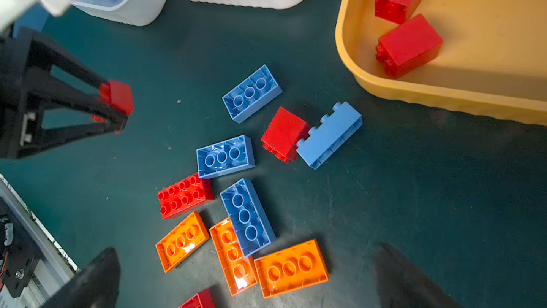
Next, the distance between the loose brick @ column 290, row 269 and the small red plastic brick @ column 116, row 97. (in cm) Tell me briefly.
Close to 21.8 cm.
how long is the thing, the loose brick
(in cm) Tell me briefly.
It measures roughly 6.6 cm.
How far back from the lens is the loose brick in cm? Tell me briefly.
Somewhere near 24.4 cm.
